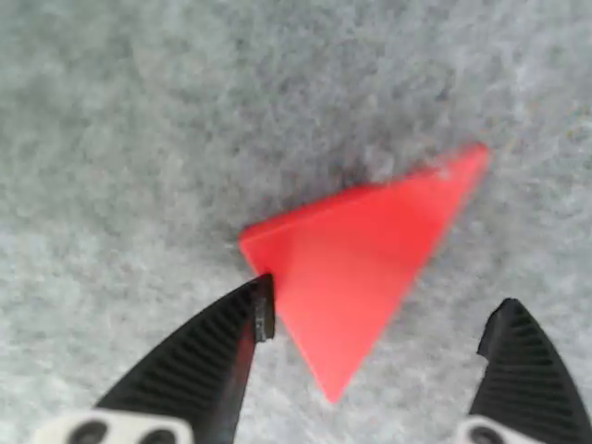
(1) what's the real distance the spot at [473, 52] to the red triangle at [371, 268]
Solution: Approximately 61 mm.
(2) Can you tell me which is farther away, the spot at [552, 384] or the spot at [237, 274]?
Solution: The spot at [237, 274].
(3) Determine whether the red triangle at [371, 268] is positioned at a distance of less than 260 mm from the camera. (yes/no)
Solution: Yes.
(4) What depth does the camera see the spot at [529, 86] at?
Solution: Approximately 105 mm.
(5) how far away is the spot at [473, 52] from the camera in this shot
Solution: Approximately 101 mm.
(6) What is the distance between the camera and the spot at [306, 163]?
Solution: Approximately 114 mm.
(7) Guess how far the spot at [98, 30] is from the lens.
Solution: Approximately 100 mm.
